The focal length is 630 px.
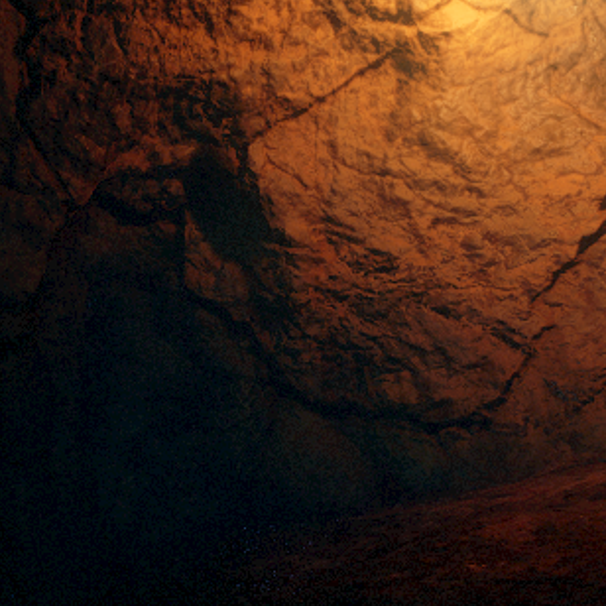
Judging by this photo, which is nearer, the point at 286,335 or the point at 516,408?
the point at 516,408

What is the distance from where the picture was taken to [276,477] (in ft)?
21.5

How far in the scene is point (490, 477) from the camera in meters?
5.85

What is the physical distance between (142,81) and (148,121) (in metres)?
0.41

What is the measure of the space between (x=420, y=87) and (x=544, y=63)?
4.28 feet

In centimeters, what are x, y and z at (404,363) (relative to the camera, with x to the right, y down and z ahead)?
(99, 60, 667)

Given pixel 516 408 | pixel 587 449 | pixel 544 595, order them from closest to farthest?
1. pixel 544 595
2. pixel 587 449
3. pixel 516 408

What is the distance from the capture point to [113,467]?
6380 mm

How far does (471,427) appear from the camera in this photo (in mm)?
6199

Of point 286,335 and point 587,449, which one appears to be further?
point 286,335

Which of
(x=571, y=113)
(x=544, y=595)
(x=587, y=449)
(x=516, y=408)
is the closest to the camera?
(x=544, y=595)

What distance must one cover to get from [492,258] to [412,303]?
0.91 meters

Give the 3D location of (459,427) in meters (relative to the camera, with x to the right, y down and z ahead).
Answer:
(1.42, 1.16, 6.24)

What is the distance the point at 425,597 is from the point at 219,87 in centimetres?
452

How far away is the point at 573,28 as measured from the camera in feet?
21.8

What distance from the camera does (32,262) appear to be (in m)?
4.87

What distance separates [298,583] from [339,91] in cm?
468

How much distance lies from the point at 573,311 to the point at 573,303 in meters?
0.08

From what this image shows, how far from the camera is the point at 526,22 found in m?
6.55

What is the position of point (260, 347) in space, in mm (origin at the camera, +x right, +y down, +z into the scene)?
(-494, 477, 6899)

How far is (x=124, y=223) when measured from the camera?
618 centimetres

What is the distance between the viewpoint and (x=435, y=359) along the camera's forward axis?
6.64m

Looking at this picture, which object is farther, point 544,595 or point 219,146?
point 219,146
